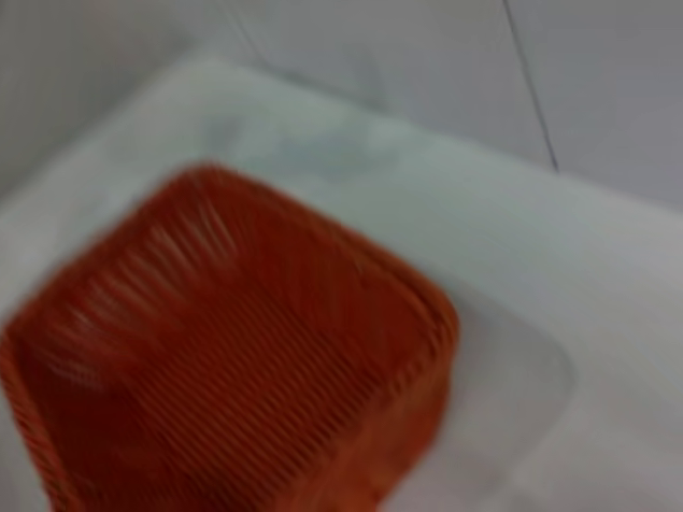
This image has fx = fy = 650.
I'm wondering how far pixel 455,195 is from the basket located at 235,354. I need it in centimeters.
Best guess: 21.2 cm.
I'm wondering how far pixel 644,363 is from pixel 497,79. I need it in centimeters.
Best guess: 21.1 cm.
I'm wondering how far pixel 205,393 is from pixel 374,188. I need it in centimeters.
Best guess: 21.8 cm.
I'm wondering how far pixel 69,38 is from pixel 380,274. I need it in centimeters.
Best guess: 59.0 cm.
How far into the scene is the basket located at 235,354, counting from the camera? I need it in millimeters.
492 mm, roughly.
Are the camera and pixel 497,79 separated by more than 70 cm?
No.
